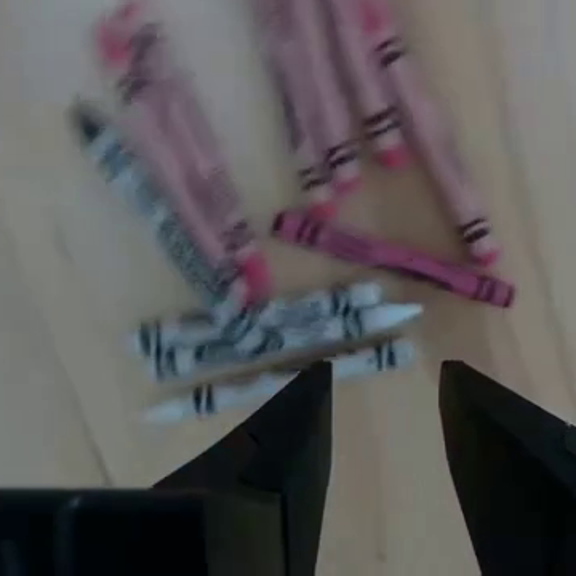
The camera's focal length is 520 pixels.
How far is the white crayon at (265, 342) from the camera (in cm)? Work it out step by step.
Real size ≈ 9.0 cm
Edges: (153, 367), (423, 309)
Apparent size = √((423 - 153)² + (367 - 309)²) = 276 px
Depth = focal length · real size / apparent size = 520 · 9.0 / 276 = 17.0 cm
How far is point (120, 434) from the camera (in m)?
0.173
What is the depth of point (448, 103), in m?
0.165
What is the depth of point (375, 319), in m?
0.173
